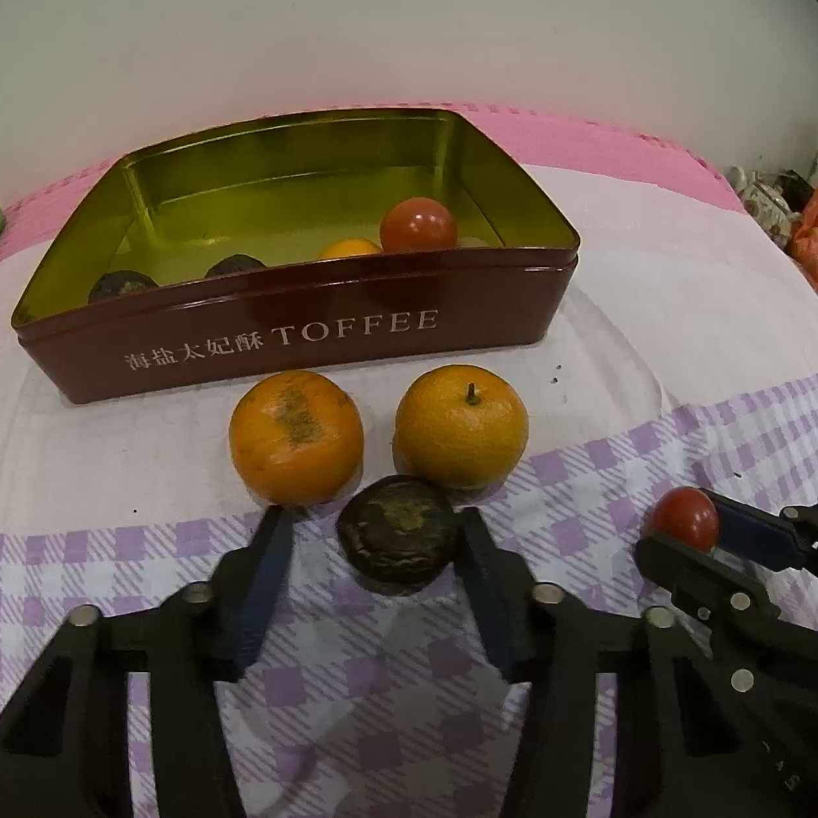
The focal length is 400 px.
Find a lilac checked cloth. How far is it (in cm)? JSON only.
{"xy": [370, 707], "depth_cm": 9.7}
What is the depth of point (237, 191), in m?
0.243
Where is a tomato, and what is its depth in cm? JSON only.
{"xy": [421, 223], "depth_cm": 14.2}
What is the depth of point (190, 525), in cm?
12.6
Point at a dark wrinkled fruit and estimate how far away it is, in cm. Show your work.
Pixel: (400, 527)
Edges: (350, 564), (449, 502)
Size in pixels = √((449 − 350)² + (564 − 502)²) = 117 px
Actual size ≈ 3.3 cm
Depth = focal length × actual size ÷ size in pixels = 400 × 3.3 ÷ 117 = 11.3 cm
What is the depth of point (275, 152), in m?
0.230
